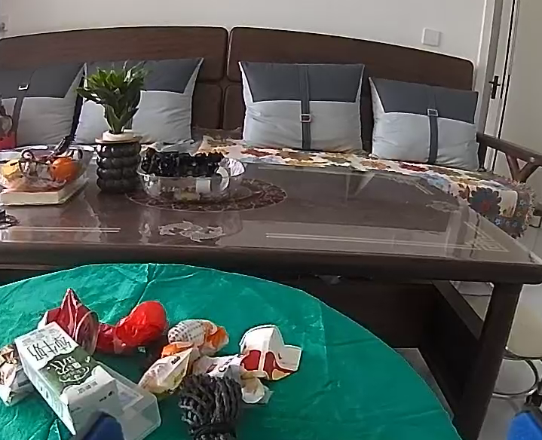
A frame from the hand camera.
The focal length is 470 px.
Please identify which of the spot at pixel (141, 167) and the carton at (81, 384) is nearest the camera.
The carton at (81, 384), by the look of it.
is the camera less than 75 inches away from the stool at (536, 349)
yes
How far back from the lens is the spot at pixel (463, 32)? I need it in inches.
That's 89.3 inches.
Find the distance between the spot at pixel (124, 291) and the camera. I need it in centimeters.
Roughly 62.1 centimeters from the viewpoint.
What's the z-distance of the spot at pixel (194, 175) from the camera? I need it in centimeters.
It's 91.8 centimeters away.
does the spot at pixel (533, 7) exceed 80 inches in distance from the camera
yes
